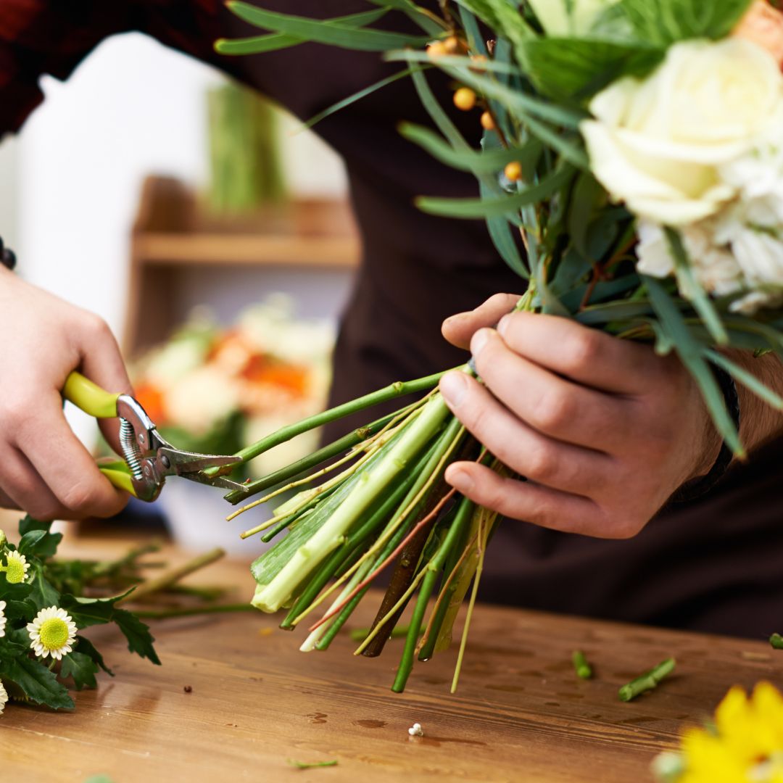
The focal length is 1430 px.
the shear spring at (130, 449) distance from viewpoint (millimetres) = 765
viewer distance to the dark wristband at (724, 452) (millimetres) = 704
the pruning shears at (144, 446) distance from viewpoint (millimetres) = 756
